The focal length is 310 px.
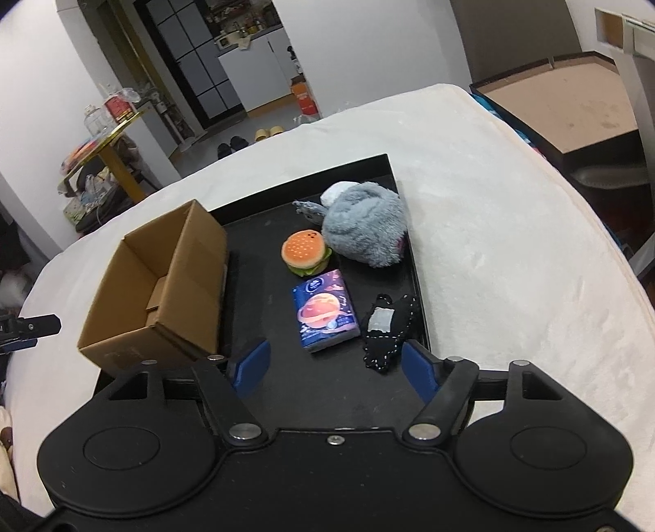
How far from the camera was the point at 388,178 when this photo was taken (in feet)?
1.17

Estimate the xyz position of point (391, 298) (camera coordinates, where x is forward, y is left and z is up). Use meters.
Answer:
(0.253, -0.049, -0.025)

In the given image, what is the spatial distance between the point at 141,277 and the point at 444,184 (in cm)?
40.3

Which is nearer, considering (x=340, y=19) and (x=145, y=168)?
(x=340, y=19)

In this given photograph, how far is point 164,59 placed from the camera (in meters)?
2.12

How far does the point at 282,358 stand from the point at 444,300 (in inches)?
5.65

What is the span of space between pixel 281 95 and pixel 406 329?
254.4 cm

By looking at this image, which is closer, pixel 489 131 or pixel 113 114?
pixel 489 131

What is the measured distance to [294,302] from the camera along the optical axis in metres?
0.29

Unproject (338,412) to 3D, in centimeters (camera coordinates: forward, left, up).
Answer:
(20.7, -0.4, -10.5)

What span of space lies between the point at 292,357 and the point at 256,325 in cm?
5.9

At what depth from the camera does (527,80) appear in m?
0.43

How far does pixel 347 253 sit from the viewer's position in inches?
10.23

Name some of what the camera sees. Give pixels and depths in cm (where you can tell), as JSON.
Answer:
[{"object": "cardboard box", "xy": [164, 287]}, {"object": "squashy burger toy", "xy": [305, 256], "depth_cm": 28.6}, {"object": "fuzzy grey plush", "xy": [367, 229], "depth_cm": 24.4}, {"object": "limp black dotted pouch", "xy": [389, 327], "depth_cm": 21.3}, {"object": "black tray", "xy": [392, 183]}, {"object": "glossy tissue pack", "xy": [326, 315], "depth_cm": 24.3}]

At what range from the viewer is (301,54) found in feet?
3.71

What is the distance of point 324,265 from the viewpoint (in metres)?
0.29

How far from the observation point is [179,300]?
0.24 m

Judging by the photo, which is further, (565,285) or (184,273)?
(184,273)
